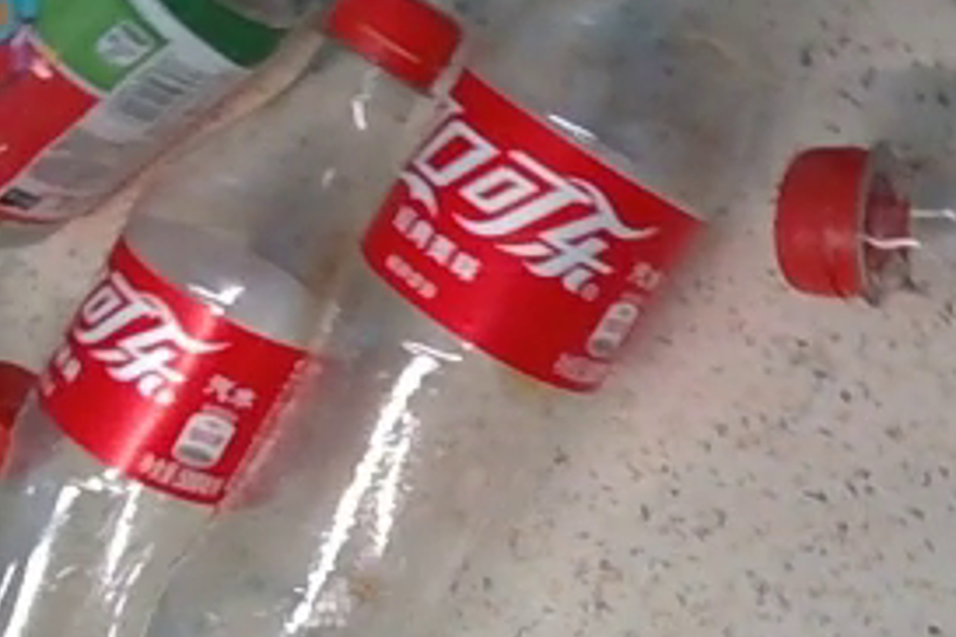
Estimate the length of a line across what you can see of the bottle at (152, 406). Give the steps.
Physical span ≈ 4.9 cm
Opposite edges: (59, 351), (243, 461)
Span in pixels = √((243 - 59)² + (461 - 351)²) = 214 px
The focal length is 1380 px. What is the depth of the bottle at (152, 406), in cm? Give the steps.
Distance = focal length × physical span / span in pixels = 1380 × 4.9 / 214 = 31.6 cm
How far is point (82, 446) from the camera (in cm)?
31.7
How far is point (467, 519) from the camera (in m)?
0.314
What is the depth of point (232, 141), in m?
0.378
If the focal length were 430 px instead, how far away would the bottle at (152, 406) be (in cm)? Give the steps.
Distance = focal length × physical span / span in pixels = 430 × 4.9 / 214 = 9.8 cm
